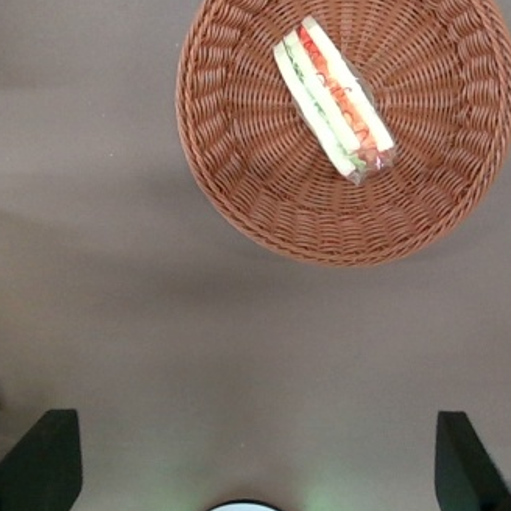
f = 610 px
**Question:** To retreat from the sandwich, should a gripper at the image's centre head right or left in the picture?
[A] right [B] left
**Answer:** [B]

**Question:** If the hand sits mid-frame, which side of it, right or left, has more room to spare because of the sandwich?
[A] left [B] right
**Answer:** [A]

